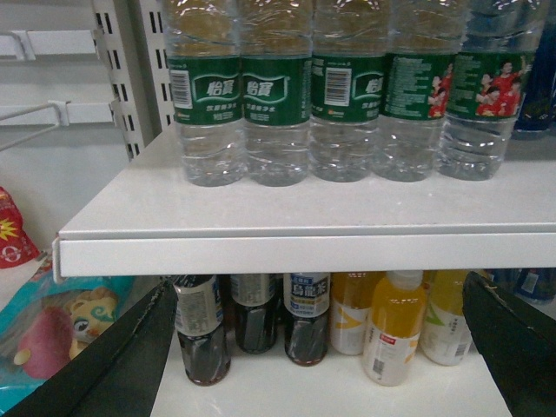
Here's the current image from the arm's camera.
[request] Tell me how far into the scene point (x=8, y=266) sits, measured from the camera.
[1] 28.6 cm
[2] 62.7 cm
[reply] 2
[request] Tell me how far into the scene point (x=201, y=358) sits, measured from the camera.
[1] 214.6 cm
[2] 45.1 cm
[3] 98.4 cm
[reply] 2
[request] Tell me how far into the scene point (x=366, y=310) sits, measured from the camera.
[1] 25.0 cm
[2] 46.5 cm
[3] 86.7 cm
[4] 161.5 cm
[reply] 2
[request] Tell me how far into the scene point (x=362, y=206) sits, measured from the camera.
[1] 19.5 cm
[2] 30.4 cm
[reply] 2
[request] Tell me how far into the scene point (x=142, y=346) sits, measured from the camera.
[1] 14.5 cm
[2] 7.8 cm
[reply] 2
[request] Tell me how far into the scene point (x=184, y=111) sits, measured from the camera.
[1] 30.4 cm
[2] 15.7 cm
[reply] 1
